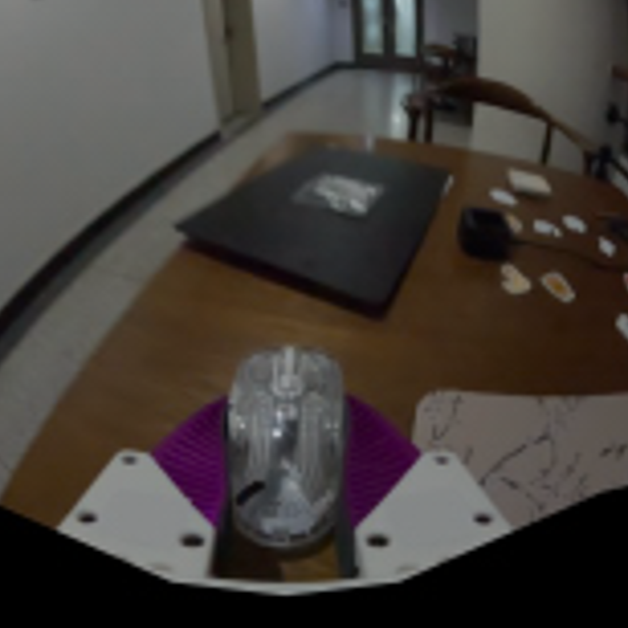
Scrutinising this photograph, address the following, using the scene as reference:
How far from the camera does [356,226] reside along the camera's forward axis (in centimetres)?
34.8

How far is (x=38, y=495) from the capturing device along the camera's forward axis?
0.16 m

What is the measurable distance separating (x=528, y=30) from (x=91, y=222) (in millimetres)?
2365

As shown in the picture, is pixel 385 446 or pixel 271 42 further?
pixel 271 42

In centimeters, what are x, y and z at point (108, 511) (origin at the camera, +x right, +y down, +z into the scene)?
(-5.1, 5.4, 7.0)

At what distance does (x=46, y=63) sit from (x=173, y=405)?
1772 mm

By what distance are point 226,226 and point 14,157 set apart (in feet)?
4.89

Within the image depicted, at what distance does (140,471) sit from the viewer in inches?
3.57

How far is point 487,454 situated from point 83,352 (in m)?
1.38

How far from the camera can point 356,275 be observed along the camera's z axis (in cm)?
29.0

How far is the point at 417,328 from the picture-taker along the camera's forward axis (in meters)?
0.27

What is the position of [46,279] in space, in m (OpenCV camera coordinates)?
(-1.323, -0.134, 1.408)

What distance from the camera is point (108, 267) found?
1532 millimetres

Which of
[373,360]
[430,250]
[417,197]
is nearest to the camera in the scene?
[373,360]

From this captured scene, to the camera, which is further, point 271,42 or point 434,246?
point 271,42

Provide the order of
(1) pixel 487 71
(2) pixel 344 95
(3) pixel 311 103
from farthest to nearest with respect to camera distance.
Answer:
(2) pixel 344 95, (3) pixel 311 103, (1) pixel 487 71

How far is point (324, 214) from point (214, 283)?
0.14 m

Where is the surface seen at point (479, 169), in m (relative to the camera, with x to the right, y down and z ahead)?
(0.267, -0.219, 0.488)

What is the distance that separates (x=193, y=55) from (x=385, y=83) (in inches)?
145.02

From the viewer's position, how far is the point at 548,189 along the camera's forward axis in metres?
0.41

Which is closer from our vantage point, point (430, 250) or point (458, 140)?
point (430, 250)

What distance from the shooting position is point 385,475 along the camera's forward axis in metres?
0.10

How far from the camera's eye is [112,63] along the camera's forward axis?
133.8 cm
